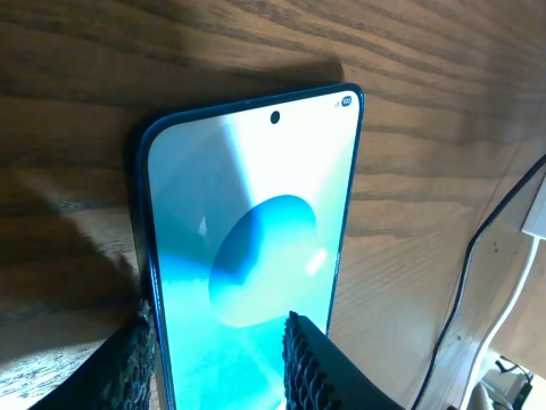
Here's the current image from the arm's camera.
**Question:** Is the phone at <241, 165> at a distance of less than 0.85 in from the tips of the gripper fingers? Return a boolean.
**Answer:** false

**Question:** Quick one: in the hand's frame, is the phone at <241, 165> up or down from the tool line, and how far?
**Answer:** 1.6 in up

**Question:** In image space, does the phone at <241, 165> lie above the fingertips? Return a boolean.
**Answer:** true

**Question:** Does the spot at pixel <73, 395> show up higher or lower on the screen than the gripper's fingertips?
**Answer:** lower

